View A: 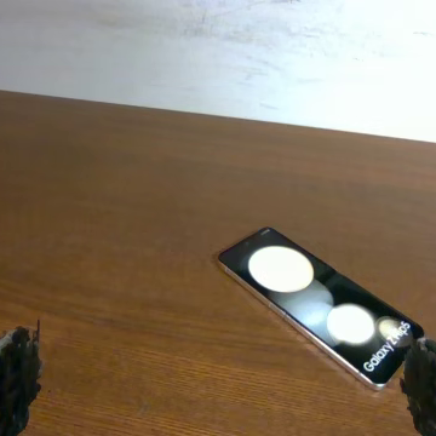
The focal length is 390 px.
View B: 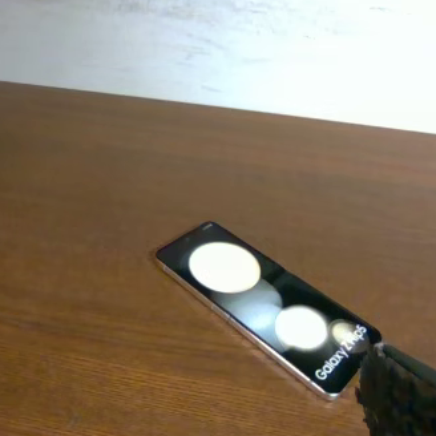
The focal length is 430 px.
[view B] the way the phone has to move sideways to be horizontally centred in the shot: left.
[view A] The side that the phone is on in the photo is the right.
